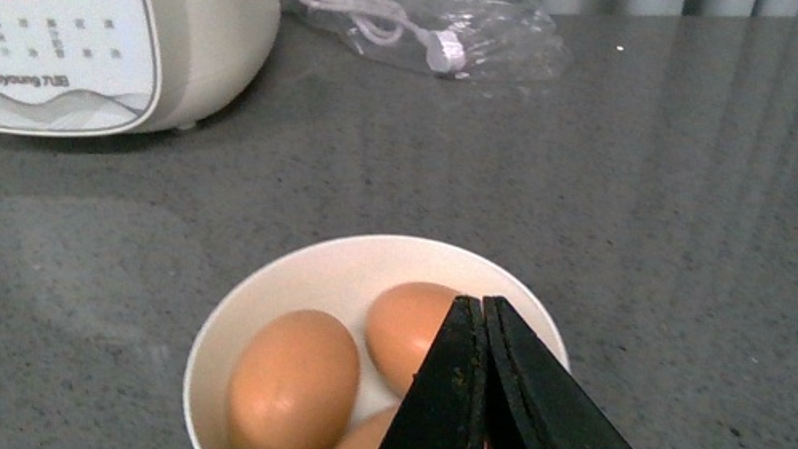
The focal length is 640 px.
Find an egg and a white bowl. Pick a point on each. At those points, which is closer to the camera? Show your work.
Egg: pixel (295, 372), depth ≈ 19.4 cm
White bowl: pixel (335, 276), depth ≈ 23.7 cm
Depths: 19.4 < 23.7
Closer to the camera: egg
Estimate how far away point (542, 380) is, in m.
0.077
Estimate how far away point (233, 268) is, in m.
0.296
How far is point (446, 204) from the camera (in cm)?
34.3
